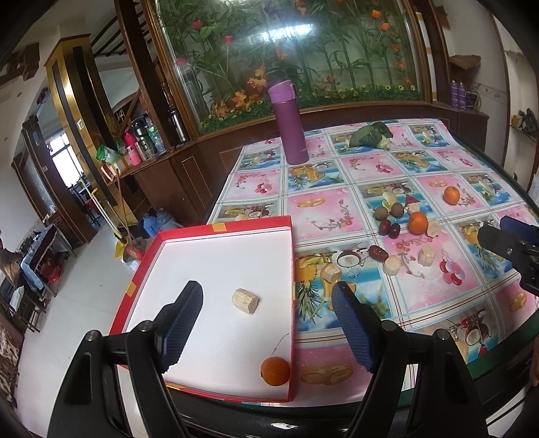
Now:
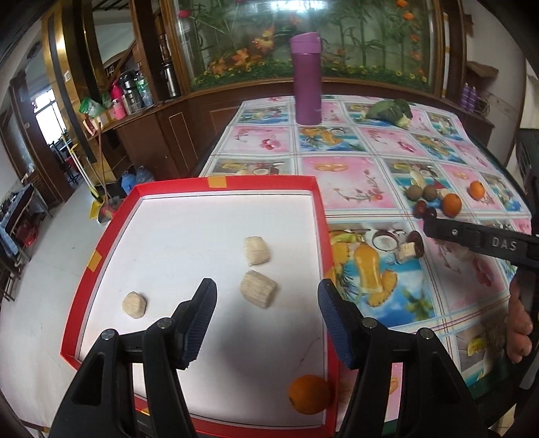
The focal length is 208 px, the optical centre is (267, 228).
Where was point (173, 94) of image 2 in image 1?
[183, 139]
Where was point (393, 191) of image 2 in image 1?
[362, 215]
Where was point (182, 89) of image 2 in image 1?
[190, 134]
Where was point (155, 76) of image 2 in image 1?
[163, 123]
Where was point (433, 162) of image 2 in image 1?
[409, 178]
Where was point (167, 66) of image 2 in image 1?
[174, 113]
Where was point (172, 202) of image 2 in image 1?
[188, 244]
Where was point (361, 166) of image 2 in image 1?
[336, 197]
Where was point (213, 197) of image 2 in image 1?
[217, 238]
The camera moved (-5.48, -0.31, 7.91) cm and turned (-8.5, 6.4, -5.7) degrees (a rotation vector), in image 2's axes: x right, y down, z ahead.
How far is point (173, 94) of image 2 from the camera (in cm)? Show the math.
Match in image 1: (183, 139)
Lens distortion: too large to triangulate
Depth ≈ 119.8 cm
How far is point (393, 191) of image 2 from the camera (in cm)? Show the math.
Match in image 1: (362, 215)
Lens distortion: too large to triangulate
Depth ≈ 26.2 cm
